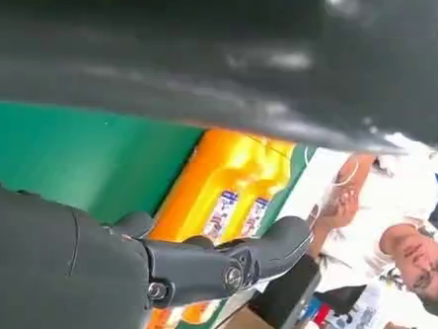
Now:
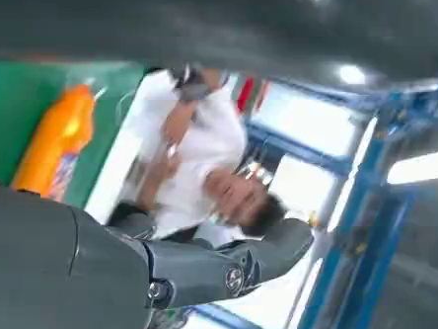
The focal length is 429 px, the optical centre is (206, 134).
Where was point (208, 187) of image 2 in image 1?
[386, 244]
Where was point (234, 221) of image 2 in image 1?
[417, 289]
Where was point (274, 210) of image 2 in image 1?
out of view
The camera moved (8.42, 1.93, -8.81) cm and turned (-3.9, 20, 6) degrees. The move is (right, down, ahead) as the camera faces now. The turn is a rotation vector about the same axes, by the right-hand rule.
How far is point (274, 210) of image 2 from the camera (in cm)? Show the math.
Same point in image 1: out of view, so can't triangulate
Estimated depth ≈ 137.1 cm
